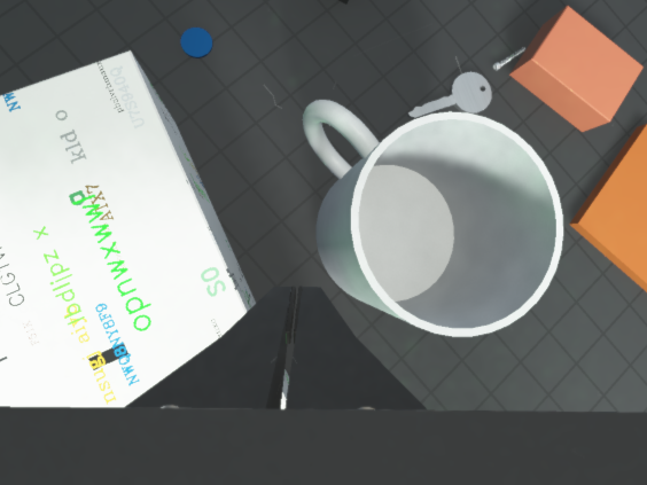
### For alignment with the coin, how much vertical motion in the tool frame does the gripper need (centimetres)? Tell me briefly.
Offset is 7.9 centimetres up.

### Where's the coin relative to the claw, left or right? Tell me briefly.
Looks like left.

### Determine the displacement, expressed in the gripper frame, that brings the fingertips to the bolt. (in centimetres) Tell me briefly.
12.9 centimetres right, 6.8 centimetres up and 17.7 centimetres forward to reach the bolt.

### Would the gripper still be short of the block at 576,70 after advancing 10 centimetres in the direction it points?
Yes

### Report the horizontal and vertical correction that brings the gripper in line with the box at 83,244. (in centimetres) Tell me briefly.
Translate 7.6 centimetres left and 1.4 centimetres up.

### I need the approach-axis distance from the fingertips to point 259,142. (in centimetres) Tell me briefly.
It's 12.9 centimetres.

### Is the tile at 642,216 positioned less than 49 centimetres from the arm's fingertips?
Yes

